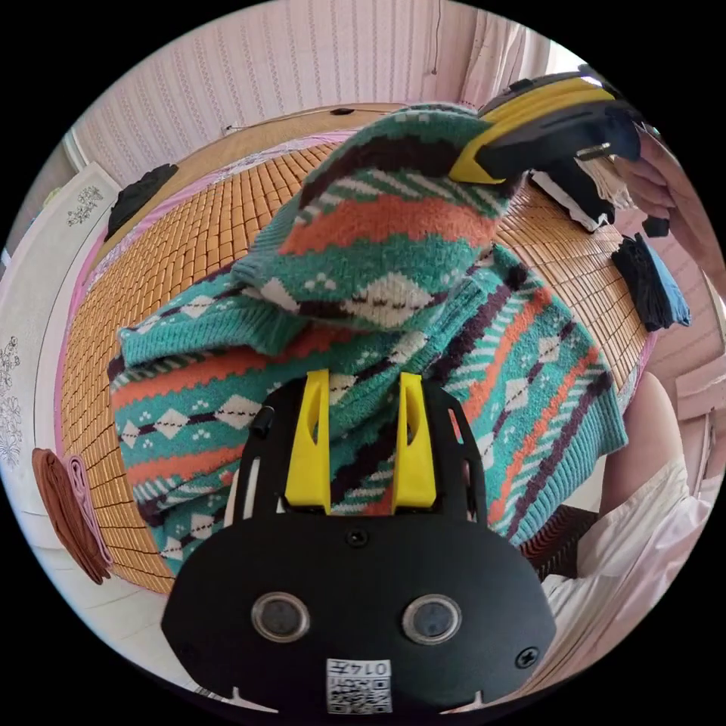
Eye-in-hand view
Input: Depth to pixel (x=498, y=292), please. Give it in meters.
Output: Approximately 0.212 meters.
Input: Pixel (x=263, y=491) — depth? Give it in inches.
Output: Depth: 2.4 inches.
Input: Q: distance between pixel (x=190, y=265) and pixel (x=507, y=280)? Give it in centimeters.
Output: The distance is about 49.5 centimeters.
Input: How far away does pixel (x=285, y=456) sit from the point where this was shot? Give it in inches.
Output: Pixel (x=285, y=456) sits about 2.8 inches away.
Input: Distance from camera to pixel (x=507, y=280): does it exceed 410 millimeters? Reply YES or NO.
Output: NO
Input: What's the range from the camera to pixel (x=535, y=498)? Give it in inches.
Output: Its depth is about 6.1 inches.
